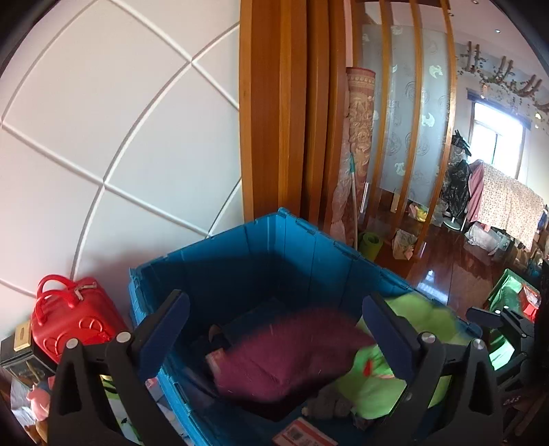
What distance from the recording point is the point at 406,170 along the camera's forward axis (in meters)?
1.114

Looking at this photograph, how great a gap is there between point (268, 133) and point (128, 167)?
431 mm

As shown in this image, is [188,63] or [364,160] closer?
[188,63]

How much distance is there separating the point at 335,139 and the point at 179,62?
66.1cm

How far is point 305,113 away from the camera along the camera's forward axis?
629 mm

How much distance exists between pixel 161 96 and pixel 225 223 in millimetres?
512

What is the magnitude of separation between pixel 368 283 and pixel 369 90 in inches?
37.65

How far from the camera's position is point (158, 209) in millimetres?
572

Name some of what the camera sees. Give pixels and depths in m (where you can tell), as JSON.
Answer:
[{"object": "red toy case", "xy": [72, 316]}, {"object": "brown plush", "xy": [329, 405]}, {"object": "light green plush", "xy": [366, 394]}, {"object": "maroon cushion", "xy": [292, 357]}, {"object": "blue plastic crate", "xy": [275, 254], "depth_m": 0.597}, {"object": "rolled rug", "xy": [357, 151], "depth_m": 0.998}]

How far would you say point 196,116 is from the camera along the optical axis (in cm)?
53.3

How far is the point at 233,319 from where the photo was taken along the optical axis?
57.8cm

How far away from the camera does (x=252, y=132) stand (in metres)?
0.573

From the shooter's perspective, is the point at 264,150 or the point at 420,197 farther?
the point at 420,197

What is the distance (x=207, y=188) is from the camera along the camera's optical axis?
67.3 centimetres

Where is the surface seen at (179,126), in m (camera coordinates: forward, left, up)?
(0.510, 0.275, 0.306)

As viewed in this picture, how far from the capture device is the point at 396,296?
0.340 meters

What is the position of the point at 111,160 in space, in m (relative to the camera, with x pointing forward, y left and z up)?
(0.408, 0.429, 0.188)

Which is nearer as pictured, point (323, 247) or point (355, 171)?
point (323, 247)
